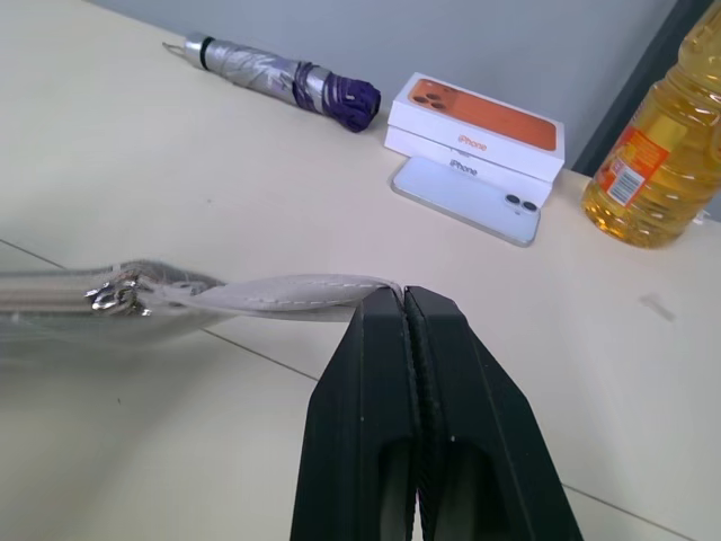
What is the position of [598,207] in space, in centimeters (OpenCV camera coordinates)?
(25.9, -6.6, 47.1)

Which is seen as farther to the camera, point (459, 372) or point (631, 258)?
point (631, 258)

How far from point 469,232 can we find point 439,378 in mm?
375

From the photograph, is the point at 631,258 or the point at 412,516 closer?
the point at 412,516

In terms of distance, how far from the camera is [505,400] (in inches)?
2.54

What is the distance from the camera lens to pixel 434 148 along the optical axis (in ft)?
1.583

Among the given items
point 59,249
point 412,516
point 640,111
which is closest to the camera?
point 412,516

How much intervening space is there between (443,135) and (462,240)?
131 mm

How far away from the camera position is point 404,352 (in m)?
0.070

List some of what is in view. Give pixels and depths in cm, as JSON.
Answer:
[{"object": "bottle", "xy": [659, 157], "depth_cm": 40.9}, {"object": "box", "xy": [480, 123], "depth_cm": 47.2}, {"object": "umbrella", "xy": [270, 70], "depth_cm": 51.6}]

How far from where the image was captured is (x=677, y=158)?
40.1cm

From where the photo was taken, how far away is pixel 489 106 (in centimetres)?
50.4

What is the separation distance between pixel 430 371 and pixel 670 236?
20.00 inches

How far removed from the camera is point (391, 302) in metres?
0.086

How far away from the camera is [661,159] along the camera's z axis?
1.343 feet

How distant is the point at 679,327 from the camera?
15.19 inches

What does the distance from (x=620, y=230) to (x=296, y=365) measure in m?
0.377

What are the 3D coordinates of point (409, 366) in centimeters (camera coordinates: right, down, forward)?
(0.8, 1.5, 6.8)
